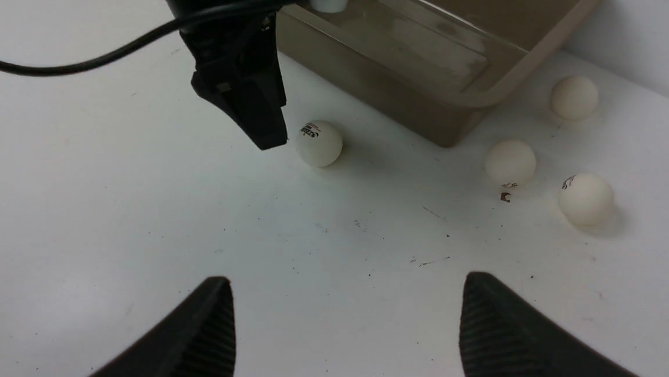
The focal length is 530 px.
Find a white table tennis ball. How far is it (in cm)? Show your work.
Location: (319, 137)
Endpoints: (296, 144), (342, 144)
Span in the image = 342 − 296 = 46 px
Real span ≈ 3.9 cm
Distance from the camera = focal length × real span ÷ span in the image = 530 × 3.9 ÷ 46 = 44.9 cm
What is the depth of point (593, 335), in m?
0.373
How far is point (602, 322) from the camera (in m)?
0.379
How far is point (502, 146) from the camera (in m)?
0.432
